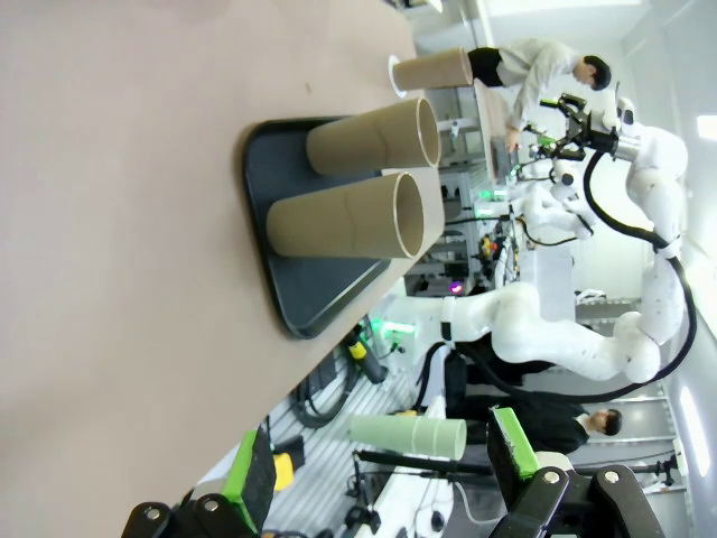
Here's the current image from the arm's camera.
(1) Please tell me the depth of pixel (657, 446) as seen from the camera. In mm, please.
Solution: approx. 2729 mm
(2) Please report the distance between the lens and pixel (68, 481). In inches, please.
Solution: approx. 8.6 in
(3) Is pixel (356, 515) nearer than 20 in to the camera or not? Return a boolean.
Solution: false
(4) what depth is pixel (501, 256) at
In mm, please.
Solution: approx. 2515 mm
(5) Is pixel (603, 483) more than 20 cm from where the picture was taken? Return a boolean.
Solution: false
